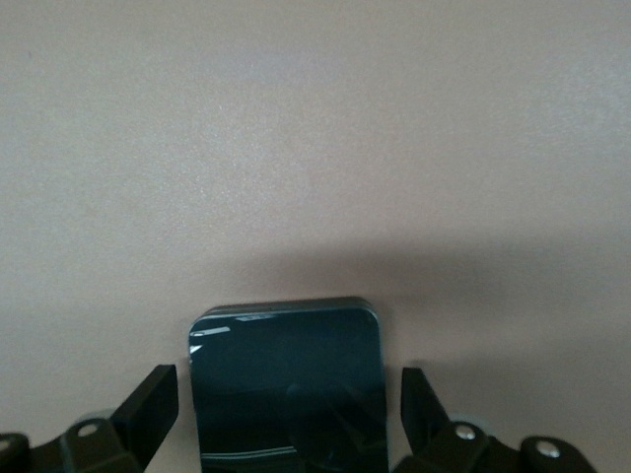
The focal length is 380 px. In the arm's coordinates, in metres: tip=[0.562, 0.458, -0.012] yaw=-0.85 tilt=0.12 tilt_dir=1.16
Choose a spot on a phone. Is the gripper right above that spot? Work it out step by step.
Phone: at (285, 388)
Where the gripper would land: (292, 376)
Gap right in the image ≈ 0.000 m
Gap up in the image ≈ 0.004 m
Image right, in the arm's axes = (cos(yaw), sin(yaw)) = (cos(-0.85), sin(-0.85)) = (0.660, -0.751)
Image up, in the arm's axes = (-sin(yaw), cos(yaw)) = (0.751, 0.660)
Move = gap right * image right + gap up * image up = 0.000 * (0.660, -0.751) + 0.004 * (0.751, 0.660) = (0.003, 0.003) m
Goal = tip + move = (0.562, 0.458) + (0.003, 0.003) = (0.565, 0.461) m
Distance to move = sqrt(0.003^2 + 0.003^2) = 0.004 m
Lined up (within 0.02 m)? 0.004 < 0.02, so yes
